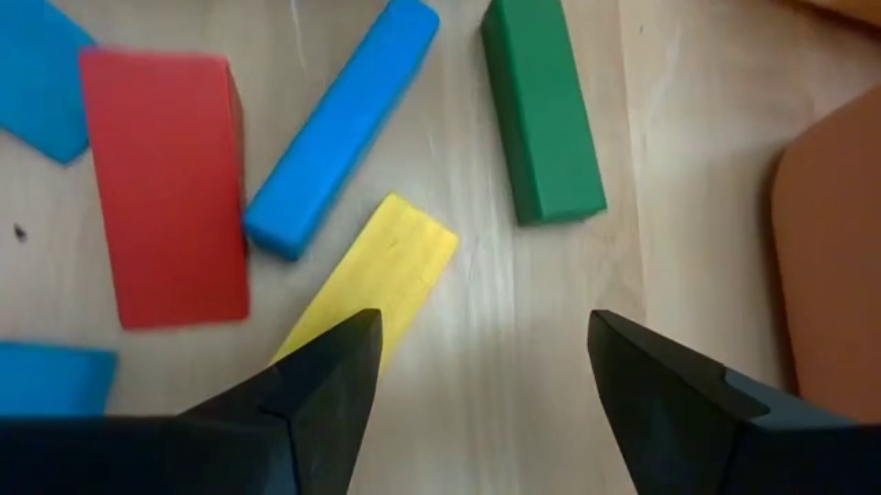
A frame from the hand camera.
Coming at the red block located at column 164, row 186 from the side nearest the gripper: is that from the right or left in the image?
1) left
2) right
2

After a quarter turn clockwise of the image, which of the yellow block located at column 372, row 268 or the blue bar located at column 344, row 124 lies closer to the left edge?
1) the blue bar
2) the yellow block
2

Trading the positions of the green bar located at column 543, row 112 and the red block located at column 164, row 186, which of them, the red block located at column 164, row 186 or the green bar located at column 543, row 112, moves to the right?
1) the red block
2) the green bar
1

